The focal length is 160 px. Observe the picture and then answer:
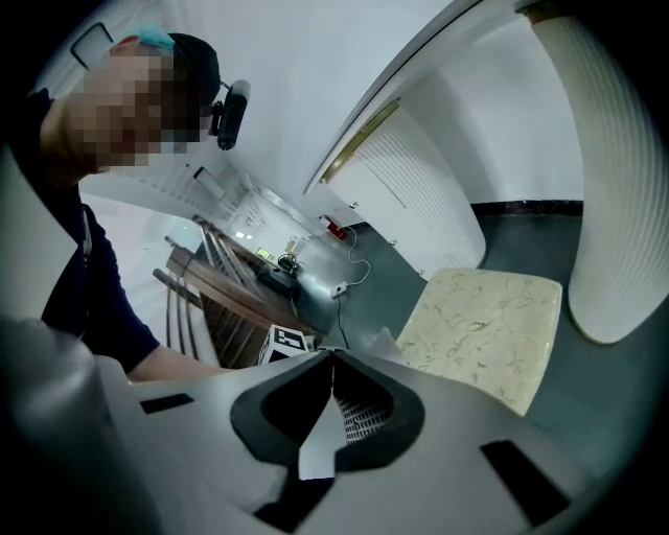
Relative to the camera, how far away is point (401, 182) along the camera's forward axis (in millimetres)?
394

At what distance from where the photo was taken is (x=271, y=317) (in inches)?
40.51

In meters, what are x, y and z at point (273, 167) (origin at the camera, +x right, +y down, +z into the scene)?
(-0.680, -1.084, 1.470)

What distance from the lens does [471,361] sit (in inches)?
6.40

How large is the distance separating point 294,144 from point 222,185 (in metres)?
1.98

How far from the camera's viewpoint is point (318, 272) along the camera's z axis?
2.19 metres

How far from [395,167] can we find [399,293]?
2.434 ft

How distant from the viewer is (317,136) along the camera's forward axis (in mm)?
796

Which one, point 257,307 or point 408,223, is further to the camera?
point 257,307

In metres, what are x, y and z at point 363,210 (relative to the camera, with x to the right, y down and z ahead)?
(0.093, -0.200, 0.526)

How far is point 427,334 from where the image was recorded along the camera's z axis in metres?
0.24

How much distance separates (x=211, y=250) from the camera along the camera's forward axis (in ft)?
4.77

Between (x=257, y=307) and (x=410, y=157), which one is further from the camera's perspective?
(x=257, y=307)

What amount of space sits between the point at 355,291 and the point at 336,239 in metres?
1.24

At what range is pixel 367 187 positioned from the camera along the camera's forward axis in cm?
43.4

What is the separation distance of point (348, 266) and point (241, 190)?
277.1cm

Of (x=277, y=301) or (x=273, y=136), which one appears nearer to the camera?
(x=273, y=136)

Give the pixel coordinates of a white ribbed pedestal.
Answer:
(617,188)
